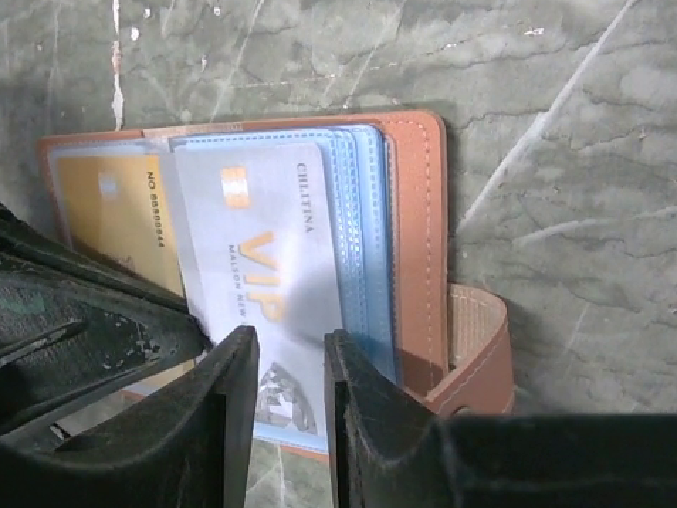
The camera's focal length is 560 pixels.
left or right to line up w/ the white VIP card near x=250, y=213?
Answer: left
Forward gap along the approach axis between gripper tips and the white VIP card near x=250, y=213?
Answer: 2.6 centimeters
